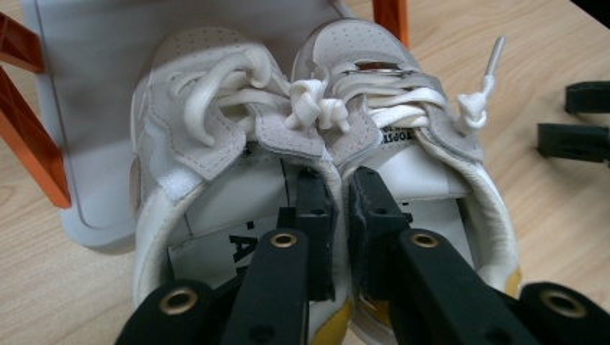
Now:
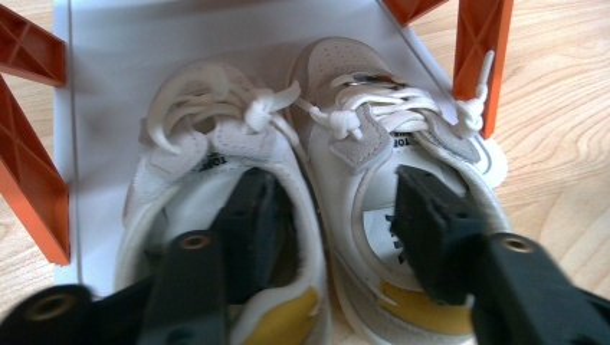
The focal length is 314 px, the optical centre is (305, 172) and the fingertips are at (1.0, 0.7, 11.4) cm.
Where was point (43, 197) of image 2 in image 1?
[44, 156]
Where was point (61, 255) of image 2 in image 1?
[64, 200]
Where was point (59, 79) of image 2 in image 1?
[39, 66]
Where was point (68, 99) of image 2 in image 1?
[49, 83]
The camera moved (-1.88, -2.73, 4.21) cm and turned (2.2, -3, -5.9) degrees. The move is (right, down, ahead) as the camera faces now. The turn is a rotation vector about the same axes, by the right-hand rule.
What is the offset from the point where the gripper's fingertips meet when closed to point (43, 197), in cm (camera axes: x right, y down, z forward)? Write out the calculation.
Same point in image 1: (44, 156)
Lens distortion: small
With the camera's turn undone = (44, 156) rotated by (-2.2, 3, 5.9) degrees = (74, 144)
Disparity in y = 144 - 197 = -53 px
Pixels from centre = 144 - 172 = -28 px
Depth = (focal length × move down - pixels from centre × move ahead) / disparity = (314 × (-2.73) - (-28) × 4.21) / (-53) = (-857.22 - (-117.88)) / (-53) = -739.34 / (-53) = 13.9 cm
Right of the camera = (x - centre x) × depth / focal length = (43 - 305) × 13.9 / 314 = -11.6 cm
Down from the camera = (y - centre y) × depth / focal length = (197 - 172) × 13.9 / 314 = 1.1 cm
From the fingertips = (right, down, depth) - fingertips = (-11.6, 1.1, 13.9) - (1.0, 0.7, 11.4) = (-12.6, 0.4, 2.5) cm
Between the fingers? no
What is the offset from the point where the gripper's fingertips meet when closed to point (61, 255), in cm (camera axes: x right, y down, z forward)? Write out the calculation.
Same point in image 1: (64, 200)
Lens distortion: small
With the camera's turn undone = (64, 200) rotated by (-2.2, 3, 5.9) degrees = (86, 188)
Disparity in y = 188 - 255 = -67 px
Pixels from centre = 188 - 172 = 16 px
Depth = (focal length × move down - pixels from centre × move ahead) / disparity = (314 × (-2.73) - 16 × 4.21) / (-67) = (-857.22 - 67.36) / (-67) = -924.58 / (-67) = 13.8 cm
Right of the camera ≈ -10.9 cm
Down from the camera ≈ 3.7 cm
From the fingertips = (right, down, depth) - fingertips = (-10.9, 3.7, 13.8) - (1.0, 0.7, 11.4) = (-11.9, 3.0, 2.4) cm
Between the fingers? no
